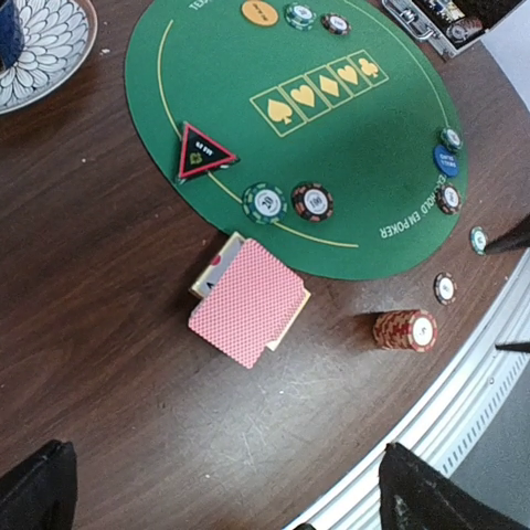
Which side edge of the image does the red chip seen at (x=311, y=201) manage to be nearer to than the black-red triangular marker seen at (x=203, y=150), left or right? Format: JSON
=> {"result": "right"}
If this image were projected onto a thin screen and watched from in front of the screen, would the black-red triangular marker seen at (x=203, y=150) appear to the left or right of the red chip seen at (x=311, y=201)? Format: JSON
=> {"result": "left"}
